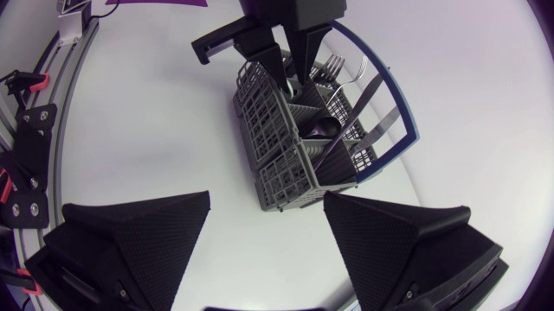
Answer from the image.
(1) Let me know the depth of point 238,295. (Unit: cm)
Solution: I'd say 19.0 centimeters.
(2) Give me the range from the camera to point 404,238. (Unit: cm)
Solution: About 4.2 centimeters.
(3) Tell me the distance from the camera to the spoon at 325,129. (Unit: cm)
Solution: Roughly 24.0 centimeters.
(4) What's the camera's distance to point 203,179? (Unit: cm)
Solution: It's about 25.0 centimeters away.
